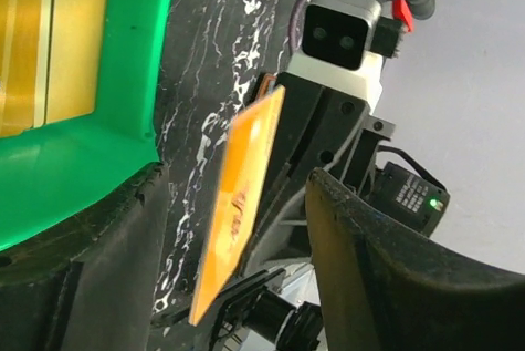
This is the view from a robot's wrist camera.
the yellow credit card at pixel (x=252, y=131) lateral offset from jaws: right 0.2in
forward fingertip travel left to the yellow credit card at pixel (x=252, y=131): 0.6in
